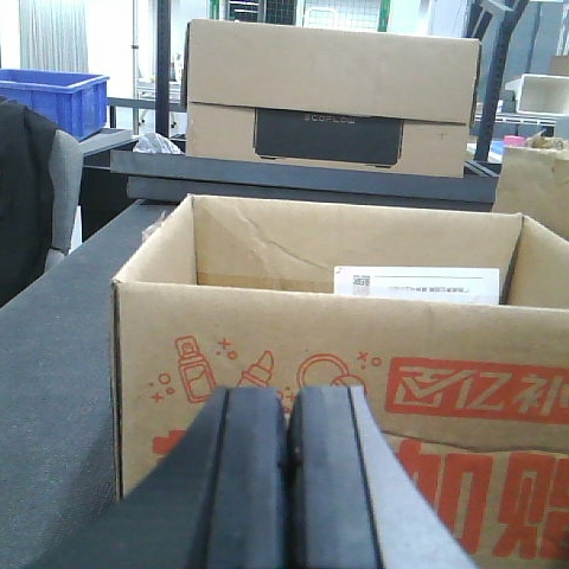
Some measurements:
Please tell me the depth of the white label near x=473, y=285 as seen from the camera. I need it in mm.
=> Its depth is about 343 millimeters.
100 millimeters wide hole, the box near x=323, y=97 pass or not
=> nope
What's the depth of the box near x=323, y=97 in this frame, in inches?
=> Somewhere near 37.0 inches.
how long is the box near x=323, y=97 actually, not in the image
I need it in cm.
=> Somewhere around 46.5 centimeters.
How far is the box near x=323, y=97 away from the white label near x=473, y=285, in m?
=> Somewhere around 0.659 meters.
